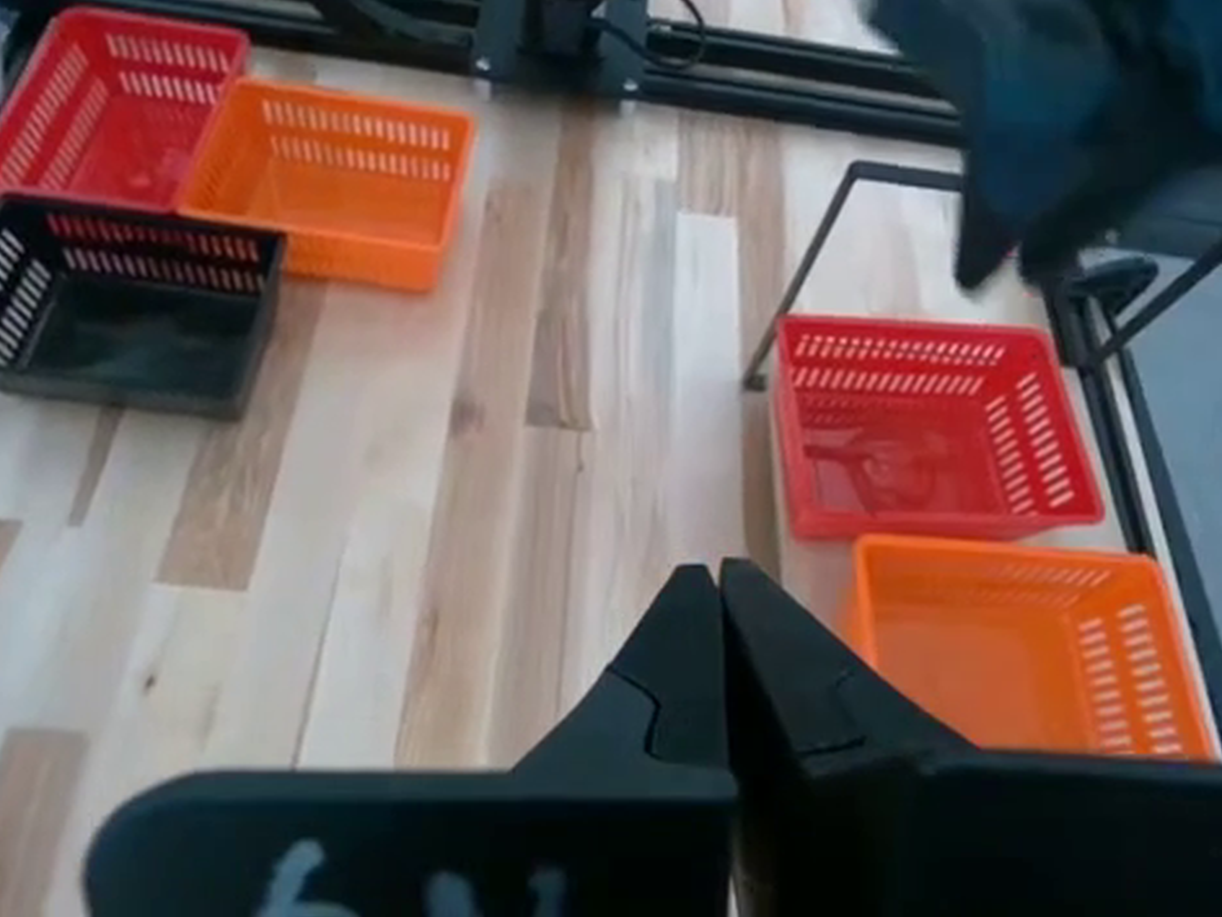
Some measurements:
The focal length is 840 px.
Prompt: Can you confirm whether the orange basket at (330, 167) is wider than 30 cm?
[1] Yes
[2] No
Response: 2

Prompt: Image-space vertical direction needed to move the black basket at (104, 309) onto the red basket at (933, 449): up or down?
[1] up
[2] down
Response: 2

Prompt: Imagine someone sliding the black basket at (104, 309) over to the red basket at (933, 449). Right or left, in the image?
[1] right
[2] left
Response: 1

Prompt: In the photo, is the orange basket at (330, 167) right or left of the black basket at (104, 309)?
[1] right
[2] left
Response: 1

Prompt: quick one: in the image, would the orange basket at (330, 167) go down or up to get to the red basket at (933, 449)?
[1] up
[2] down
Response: 2

